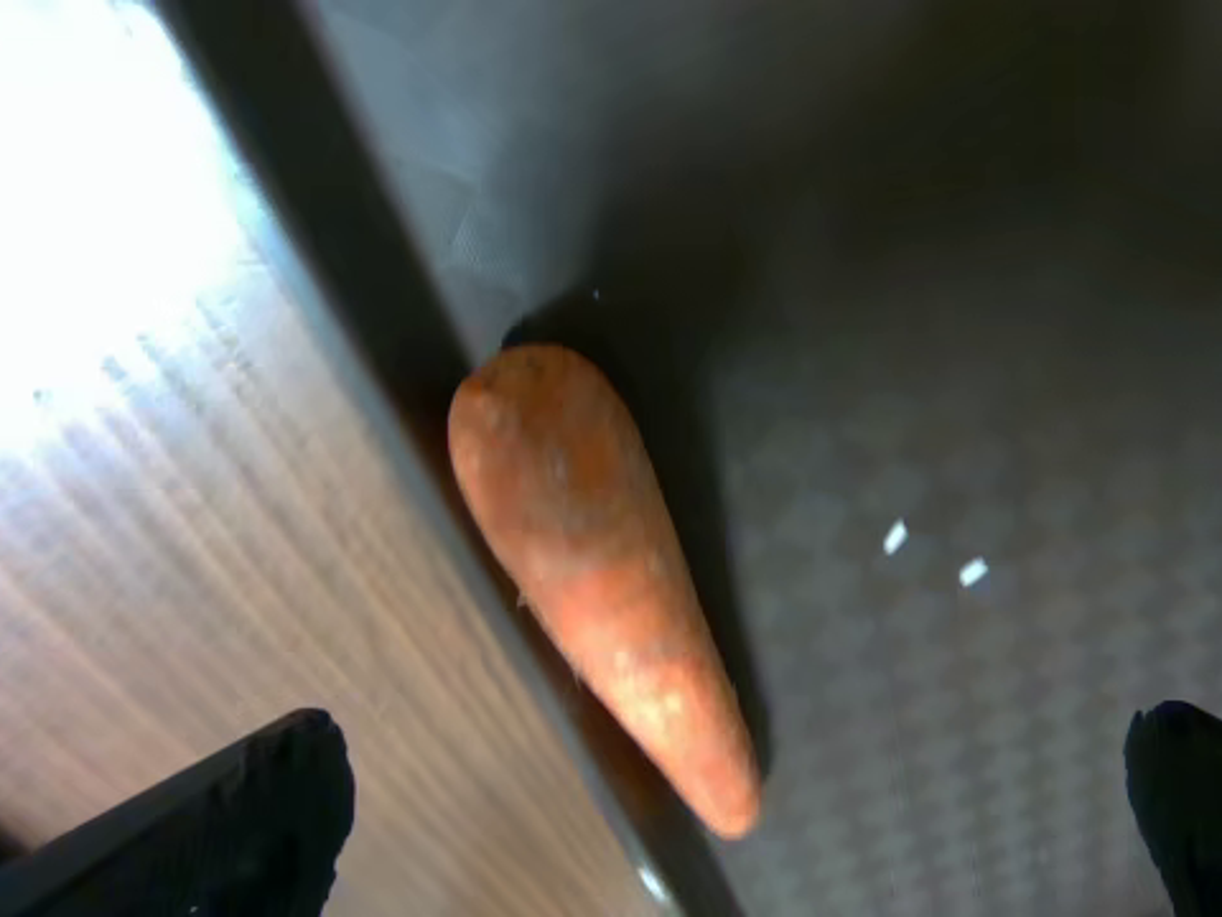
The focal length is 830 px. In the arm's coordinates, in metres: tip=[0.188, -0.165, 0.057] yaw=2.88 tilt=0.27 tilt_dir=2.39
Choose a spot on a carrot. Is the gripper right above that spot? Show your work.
Carrot: at (553, 469)
Where the gripper would land: (660, 523)
Gap right in the image ≈ -0.016 m
Gap up in the image ≈ 0.016 m
Image right, in the arm's axes = (cos(yaw), sin(yaw)) = (cos(2.88), sin(2.88)) = (-0.966, 0.259)
Image up, in the arm's axes = (-sin(yaw), cos(yaw)) = (-0.259, -0.966)
Move = gap right × image right + gap up × image up = -0.016 × (-0.966, 0.259) + 0.016 × (-0.259, -0.966) = (0.011, -0.020) m
Goal = tip + move = (0.188, -0.165) + (0.011, -0.020) = (0.199, -0.185) m
Length of the move = √(0.011² + (-0.020)²) = 0.023 m
Lined up (within 0.02 m)? 0.023 ≥ 0.02, so no
